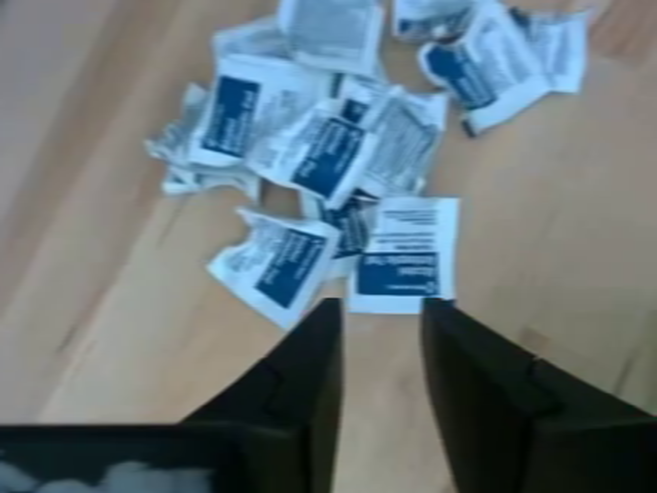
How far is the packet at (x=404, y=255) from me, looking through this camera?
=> about 8.6 in
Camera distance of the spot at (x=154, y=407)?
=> about 9.6 in
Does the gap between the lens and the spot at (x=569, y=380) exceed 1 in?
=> yes
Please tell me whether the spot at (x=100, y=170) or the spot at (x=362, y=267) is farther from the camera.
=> the spot at (x=100, y=170)
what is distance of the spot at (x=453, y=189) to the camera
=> about 8.9 in
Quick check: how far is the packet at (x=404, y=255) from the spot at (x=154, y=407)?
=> about 5.7 in
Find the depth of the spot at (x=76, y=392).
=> about 10.0 in
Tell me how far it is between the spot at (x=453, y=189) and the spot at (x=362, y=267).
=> about 2.2 in
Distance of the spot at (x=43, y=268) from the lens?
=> about 10.4 in
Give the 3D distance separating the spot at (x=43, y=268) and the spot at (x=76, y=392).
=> about 2.7 in
